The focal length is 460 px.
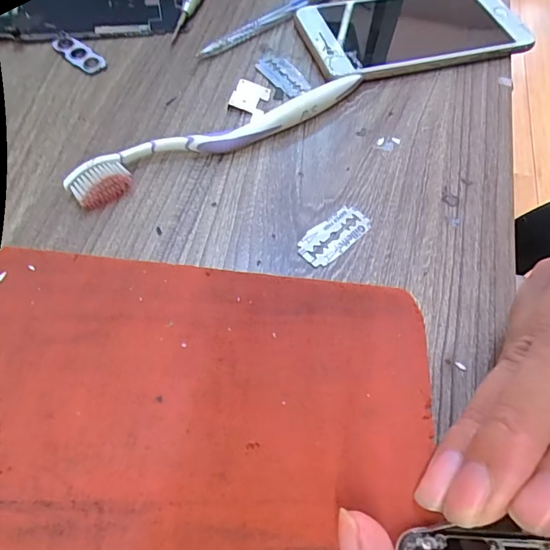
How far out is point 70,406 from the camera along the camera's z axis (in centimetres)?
14.3

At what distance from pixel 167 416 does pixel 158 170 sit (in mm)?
149

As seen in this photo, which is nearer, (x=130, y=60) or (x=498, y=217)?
(x=498, y=217)

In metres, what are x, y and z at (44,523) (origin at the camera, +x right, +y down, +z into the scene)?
(-0.064, 0.069, 0.126)

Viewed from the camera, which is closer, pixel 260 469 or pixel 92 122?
pixel 260 469

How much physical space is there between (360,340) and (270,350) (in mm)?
32

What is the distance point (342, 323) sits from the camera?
0.165m

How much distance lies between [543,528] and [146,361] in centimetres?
12.0

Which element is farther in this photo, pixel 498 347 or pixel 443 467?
pixel 498 347

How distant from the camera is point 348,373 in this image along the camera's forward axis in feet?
0.508

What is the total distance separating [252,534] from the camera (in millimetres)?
129

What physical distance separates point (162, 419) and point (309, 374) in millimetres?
50

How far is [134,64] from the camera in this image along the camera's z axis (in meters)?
0.293

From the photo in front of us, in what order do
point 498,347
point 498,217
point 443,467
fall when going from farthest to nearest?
1. point 498,217
2. point 498,347
3. point 443,467

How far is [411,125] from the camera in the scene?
275mm

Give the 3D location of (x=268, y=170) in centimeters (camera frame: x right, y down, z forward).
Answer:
(-0.4, -5.8, 25.3)

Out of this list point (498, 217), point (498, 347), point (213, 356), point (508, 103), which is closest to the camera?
point (213, 356)

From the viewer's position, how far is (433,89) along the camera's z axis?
0.294m

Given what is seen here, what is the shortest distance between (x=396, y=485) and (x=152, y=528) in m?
0.073

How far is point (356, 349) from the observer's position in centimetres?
15.9

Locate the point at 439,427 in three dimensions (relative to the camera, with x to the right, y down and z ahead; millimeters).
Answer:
(68, 63, 189)

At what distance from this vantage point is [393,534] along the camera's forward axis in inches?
5.21

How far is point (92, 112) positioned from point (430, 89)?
0.689 ft
